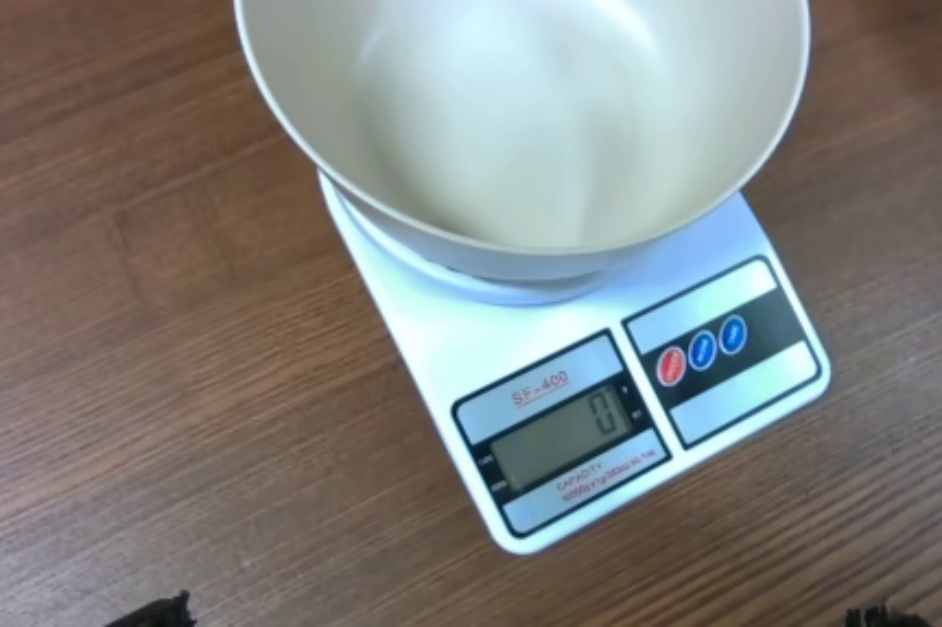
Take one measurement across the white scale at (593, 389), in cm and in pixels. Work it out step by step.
Real size: about 14.9 cm
Edge pixels: (411, 374), (746, 207)
Apparent size = sqrt((746 - 411)^2 + (374 - 207)^2) = 374 px
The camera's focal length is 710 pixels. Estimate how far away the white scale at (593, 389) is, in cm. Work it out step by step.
Depth = focal length * real size / apparent size = 710 * 14.9 / 374 = 28.3 cm
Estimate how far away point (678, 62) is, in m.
0.267
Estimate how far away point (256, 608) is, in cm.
25.6
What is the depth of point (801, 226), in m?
0.315
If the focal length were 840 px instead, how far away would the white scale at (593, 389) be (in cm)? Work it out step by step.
Depth = focal length * real size / apparent size = 840 * 14.9 / 374 = 33.5 cm
